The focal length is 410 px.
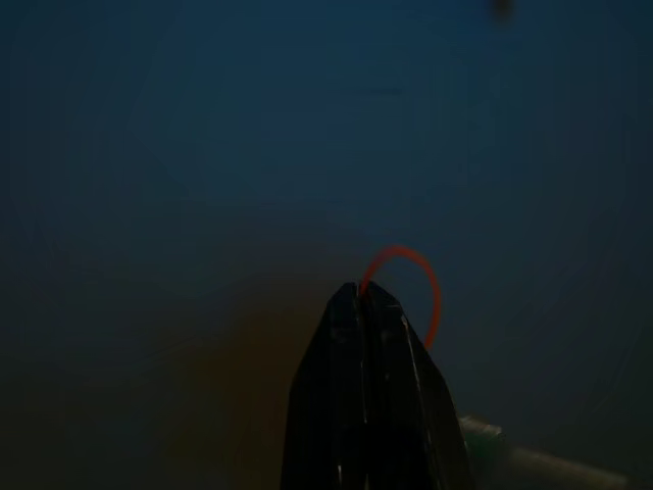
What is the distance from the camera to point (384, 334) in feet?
0.274

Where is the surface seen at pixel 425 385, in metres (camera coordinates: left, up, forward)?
(-0.018, -0.025, 0.075)

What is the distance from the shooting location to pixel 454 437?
6.8 cm

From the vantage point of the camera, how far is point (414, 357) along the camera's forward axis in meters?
0.080

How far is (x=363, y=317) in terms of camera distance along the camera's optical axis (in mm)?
93

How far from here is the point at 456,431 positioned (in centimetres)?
7.0

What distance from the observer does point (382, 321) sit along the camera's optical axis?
0.087m

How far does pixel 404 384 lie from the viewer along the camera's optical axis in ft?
0.243

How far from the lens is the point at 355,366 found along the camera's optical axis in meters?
0.077

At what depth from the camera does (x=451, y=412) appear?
72 millimetres
